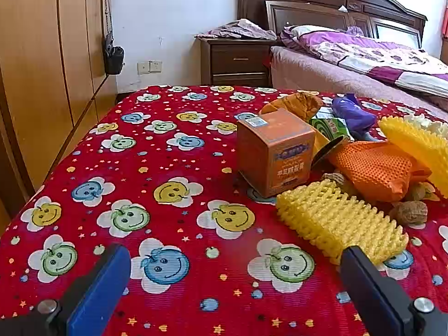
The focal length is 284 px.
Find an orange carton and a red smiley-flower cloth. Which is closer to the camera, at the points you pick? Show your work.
Orange carton: at (275, 160), depth: about 19.7 cm
Red smiley-flower cloth: at (190, 160), depth: about 26.1 cm
Compare the depths: 19.7 < 26.1
Closer to the camera: orange carton
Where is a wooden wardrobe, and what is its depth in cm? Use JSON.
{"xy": [33, 26], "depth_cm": 47.9}
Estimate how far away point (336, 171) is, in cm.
23.0
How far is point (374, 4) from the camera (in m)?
2.06
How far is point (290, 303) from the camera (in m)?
0.14
